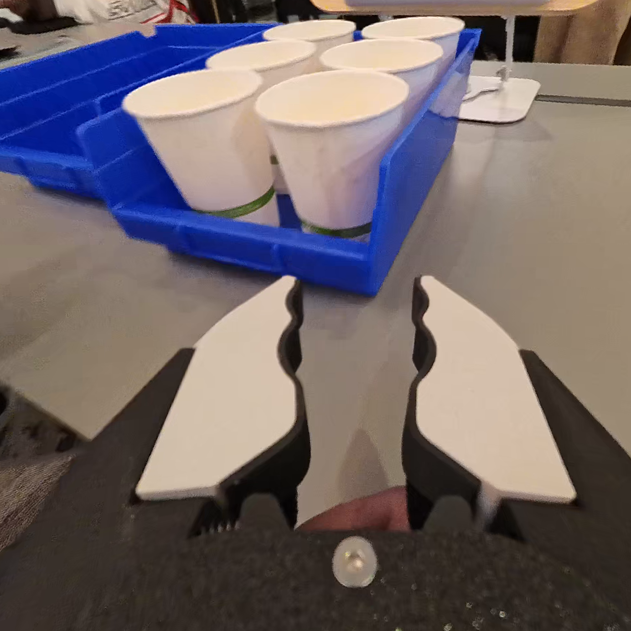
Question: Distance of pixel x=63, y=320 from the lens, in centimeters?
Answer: 28.7 cm

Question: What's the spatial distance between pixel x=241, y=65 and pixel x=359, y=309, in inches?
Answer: 8.8 in

